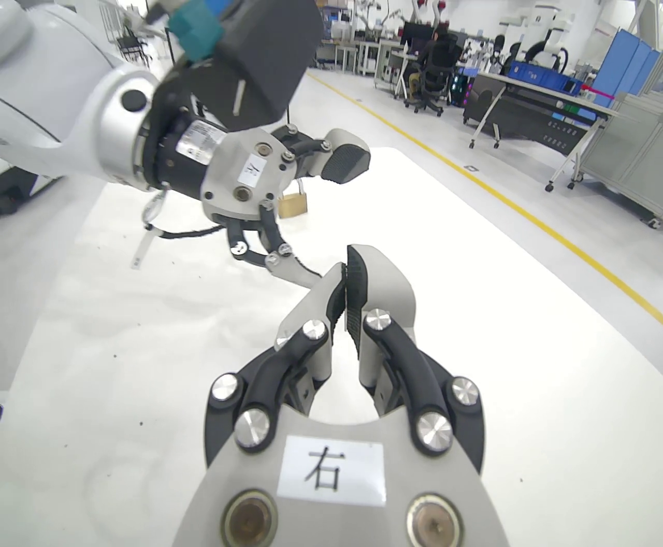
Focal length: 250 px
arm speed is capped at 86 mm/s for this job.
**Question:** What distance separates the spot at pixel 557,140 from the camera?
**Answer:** About 209.7 cm from the camera.

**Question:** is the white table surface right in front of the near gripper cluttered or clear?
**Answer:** it's clear, with nothing sitting on it there.

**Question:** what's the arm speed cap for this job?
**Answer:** the arm speed is capped at 86 mm/s.

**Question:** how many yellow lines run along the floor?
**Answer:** there is one yellow line on the floor.

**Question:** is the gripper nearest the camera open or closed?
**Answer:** closed, or very nearly

